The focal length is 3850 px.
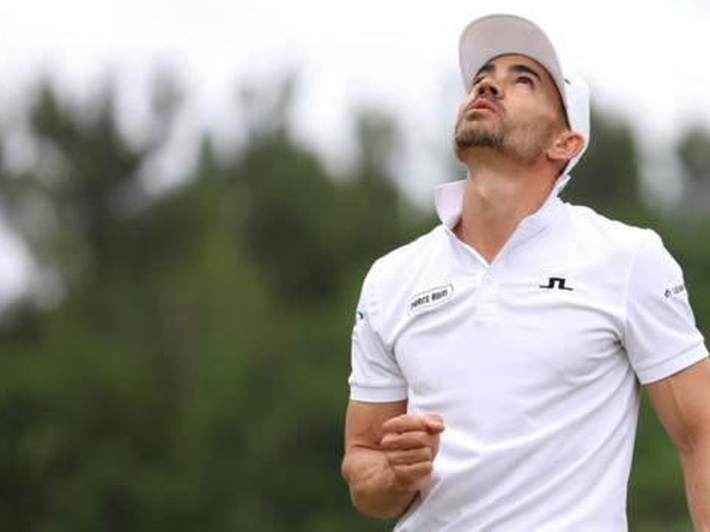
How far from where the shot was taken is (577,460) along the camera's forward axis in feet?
31.5

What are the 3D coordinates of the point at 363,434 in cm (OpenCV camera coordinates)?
(2, 46, 1043)

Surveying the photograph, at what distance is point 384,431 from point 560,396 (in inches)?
17.7

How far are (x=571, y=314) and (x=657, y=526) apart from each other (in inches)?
2659

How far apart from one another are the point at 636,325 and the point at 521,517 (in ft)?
1.86

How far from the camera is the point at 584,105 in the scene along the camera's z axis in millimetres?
10351

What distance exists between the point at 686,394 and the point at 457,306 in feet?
2.22

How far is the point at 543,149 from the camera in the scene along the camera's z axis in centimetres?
1012

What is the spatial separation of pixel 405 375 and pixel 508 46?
94cm

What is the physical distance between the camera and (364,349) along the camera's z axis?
10469mm

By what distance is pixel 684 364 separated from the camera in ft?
31.6

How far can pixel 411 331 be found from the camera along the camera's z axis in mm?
10086

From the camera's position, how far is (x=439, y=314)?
10.0 metres

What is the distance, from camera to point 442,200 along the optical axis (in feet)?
34.5

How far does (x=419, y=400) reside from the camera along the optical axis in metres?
10.0

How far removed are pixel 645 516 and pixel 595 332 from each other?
230 ft

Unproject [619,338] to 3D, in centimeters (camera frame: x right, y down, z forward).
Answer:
(67, 18, 973)

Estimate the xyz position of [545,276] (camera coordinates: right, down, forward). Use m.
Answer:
(0.49, 0.03, 9.86)
